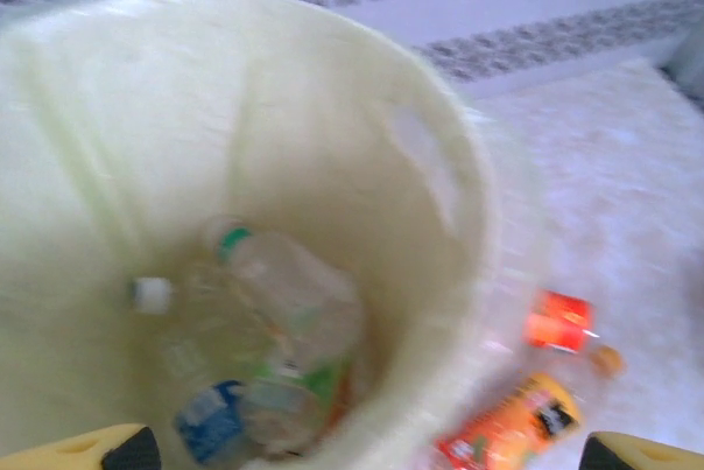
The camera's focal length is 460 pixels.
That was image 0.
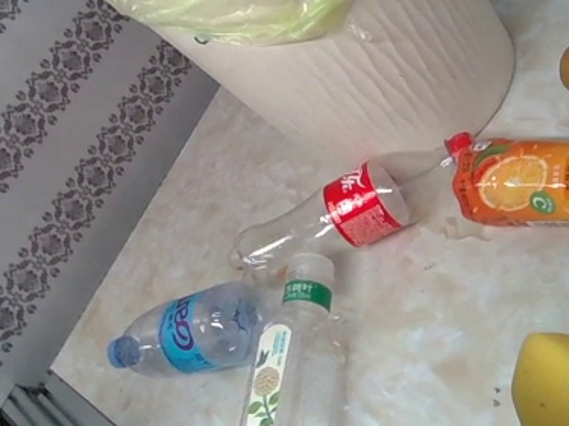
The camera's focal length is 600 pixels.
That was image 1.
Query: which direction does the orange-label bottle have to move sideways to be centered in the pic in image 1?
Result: left
